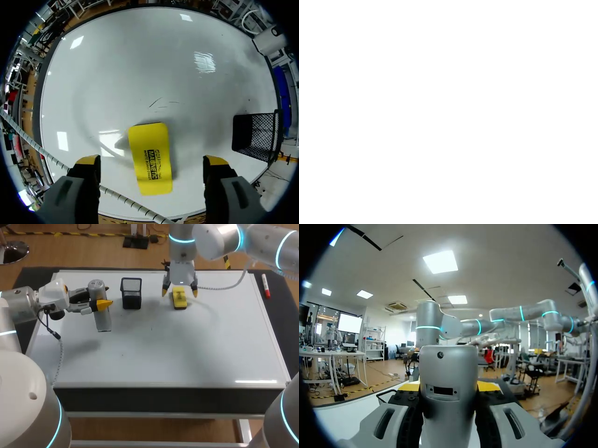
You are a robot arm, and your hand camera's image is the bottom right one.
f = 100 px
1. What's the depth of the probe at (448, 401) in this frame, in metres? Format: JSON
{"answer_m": 0.068}
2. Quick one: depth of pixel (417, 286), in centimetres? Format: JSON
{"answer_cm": 245.3}
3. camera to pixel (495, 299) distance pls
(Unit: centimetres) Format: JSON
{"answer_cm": 295.3}
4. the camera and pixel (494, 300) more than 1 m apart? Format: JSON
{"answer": true}
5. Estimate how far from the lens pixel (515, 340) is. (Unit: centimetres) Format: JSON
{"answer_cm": 172.7}
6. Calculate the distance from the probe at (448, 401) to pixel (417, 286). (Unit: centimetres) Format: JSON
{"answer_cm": 302.1}
